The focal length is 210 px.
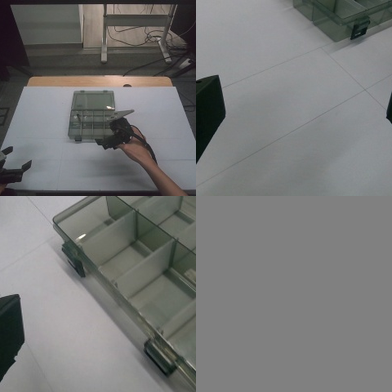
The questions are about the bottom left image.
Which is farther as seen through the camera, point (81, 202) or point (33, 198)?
point (33, 198)

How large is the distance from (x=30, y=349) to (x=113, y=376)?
0.255 feet

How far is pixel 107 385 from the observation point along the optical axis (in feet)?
0.55

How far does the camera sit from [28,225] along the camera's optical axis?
268mm

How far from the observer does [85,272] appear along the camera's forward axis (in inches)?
8.61

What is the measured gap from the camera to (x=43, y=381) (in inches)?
7.00

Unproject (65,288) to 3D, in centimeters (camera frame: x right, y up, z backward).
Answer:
(-3.3, 0.5, -21.6)

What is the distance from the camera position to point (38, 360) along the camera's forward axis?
0.19 meters

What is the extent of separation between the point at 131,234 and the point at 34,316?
12.5 centimetres

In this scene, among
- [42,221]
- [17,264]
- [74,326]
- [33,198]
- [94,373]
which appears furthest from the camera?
[33,198]

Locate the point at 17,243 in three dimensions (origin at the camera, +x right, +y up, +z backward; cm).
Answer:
(-9.7, 6.1, -25.7)

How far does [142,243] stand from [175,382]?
135mm

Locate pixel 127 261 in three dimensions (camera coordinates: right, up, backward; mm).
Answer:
(30, 33, -215)

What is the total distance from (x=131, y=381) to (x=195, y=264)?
0.347 feet

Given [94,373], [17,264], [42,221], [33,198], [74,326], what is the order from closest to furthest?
[94,373] < [74,326] < [17,264] < [42,221] < [33,198]

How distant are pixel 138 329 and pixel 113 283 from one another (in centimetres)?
5.1

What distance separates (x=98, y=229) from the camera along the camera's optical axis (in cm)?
24.3

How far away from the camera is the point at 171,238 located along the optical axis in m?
0.17

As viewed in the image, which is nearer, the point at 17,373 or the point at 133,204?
the point at 17,373

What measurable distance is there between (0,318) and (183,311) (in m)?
0.11

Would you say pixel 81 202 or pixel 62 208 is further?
pixel 62 208

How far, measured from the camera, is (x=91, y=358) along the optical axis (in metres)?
0.18

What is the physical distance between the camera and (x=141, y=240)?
21.7cm
